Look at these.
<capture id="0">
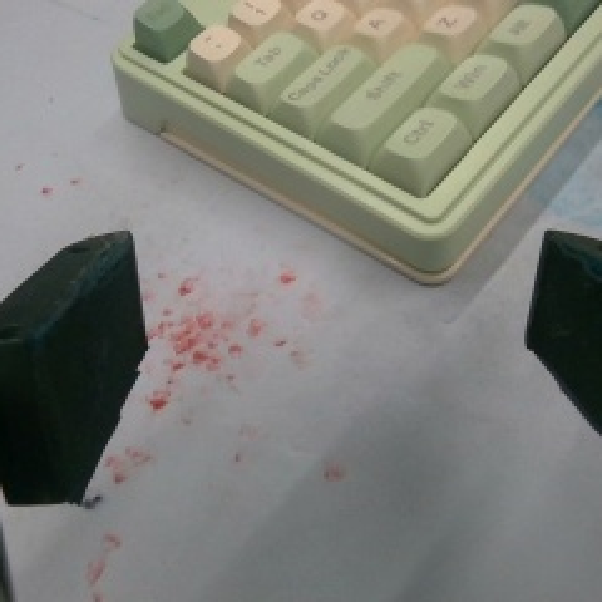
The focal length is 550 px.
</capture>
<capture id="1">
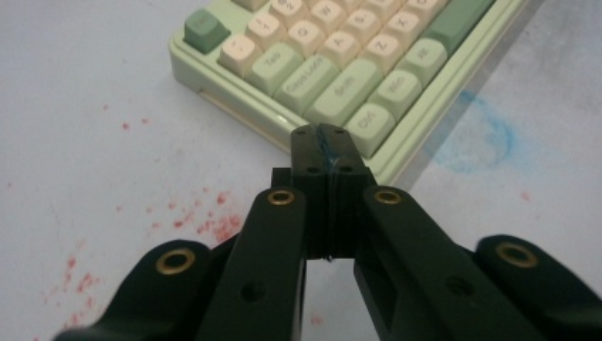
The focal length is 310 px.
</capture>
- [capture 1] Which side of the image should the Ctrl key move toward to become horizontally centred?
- Right
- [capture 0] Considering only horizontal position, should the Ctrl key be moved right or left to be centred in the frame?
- Left
